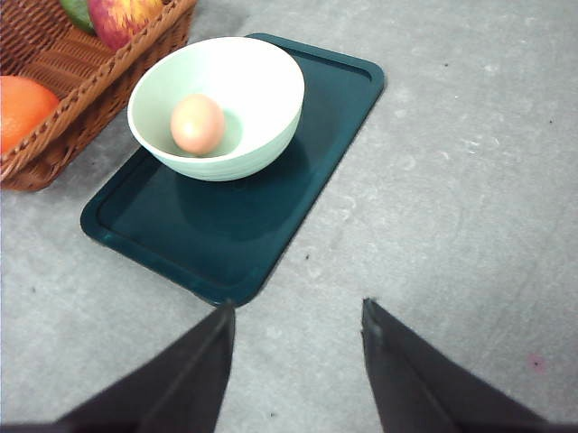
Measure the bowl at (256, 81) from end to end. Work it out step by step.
Actual size ~ 12.3 cm
Opposite edges: (127, 109), (301, 109)
Size in the image = 301 - 127 = 174 px
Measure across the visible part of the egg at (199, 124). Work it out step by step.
Actual size ~ 4.1 cm
Opposite edges: (171, 124), (224, 124)
Size in the image = 224 - 171 = 53 px
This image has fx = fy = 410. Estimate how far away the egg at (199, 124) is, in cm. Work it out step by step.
Distance = focal length * actual size / size in the image = 410 * 4.1 / 53 = 31.7 cm
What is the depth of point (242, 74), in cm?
34.1
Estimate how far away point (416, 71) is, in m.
0.391
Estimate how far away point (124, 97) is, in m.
0.382
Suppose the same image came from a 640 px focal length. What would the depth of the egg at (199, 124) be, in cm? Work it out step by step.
Distance = focal length * actual size / size in the image = 640 * 4.1 / 53 = 49.5 cm
